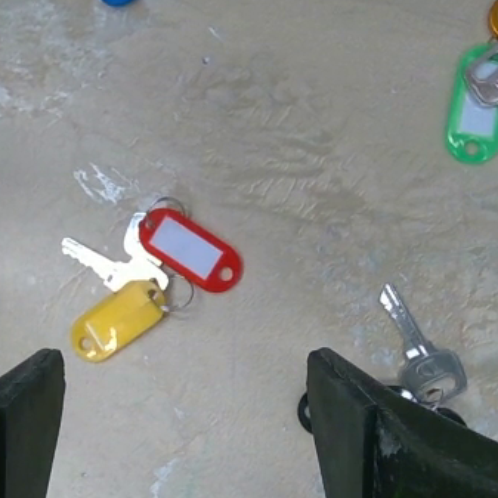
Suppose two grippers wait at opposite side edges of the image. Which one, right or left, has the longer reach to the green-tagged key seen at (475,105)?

left

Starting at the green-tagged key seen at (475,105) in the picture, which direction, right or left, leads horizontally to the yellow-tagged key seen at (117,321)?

left

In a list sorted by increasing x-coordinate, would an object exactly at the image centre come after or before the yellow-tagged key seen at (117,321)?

after

